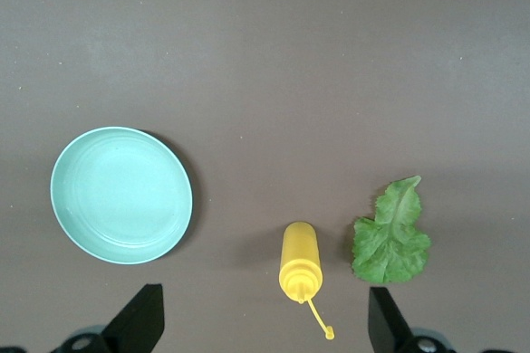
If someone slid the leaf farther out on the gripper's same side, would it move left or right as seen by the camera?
right
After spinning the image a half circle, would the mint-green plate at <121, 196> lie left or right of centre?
right
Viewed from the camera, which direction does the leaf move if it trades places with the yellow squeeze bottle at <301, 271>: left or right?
left
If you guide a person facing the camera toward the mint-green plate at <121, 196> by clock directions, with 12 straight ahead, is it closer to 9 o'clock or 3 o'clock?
3 o'clock
